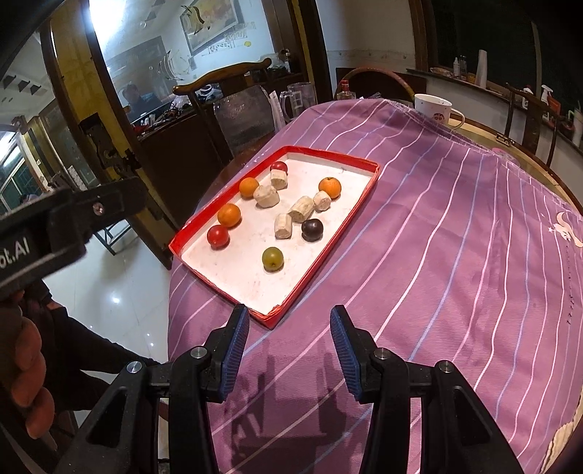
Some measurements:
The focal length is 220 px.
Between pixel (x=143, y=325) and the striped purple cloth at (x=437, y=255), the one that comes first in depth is the striped purple cloth at (x=437, y=255).
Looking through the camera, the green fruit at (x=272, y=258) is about 255mm away.
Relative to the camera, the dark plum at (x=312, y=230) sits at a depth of 274mm.
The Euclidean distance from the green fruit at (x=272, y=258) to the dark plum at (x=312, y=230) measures 62mm.
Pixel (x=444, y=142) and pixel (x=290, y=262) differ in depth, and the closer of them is pixel (x=290, y=262).
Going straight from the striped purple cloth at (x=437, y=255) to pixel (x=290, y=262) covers 185mm.
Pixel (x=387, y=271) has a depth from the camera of 236mm.
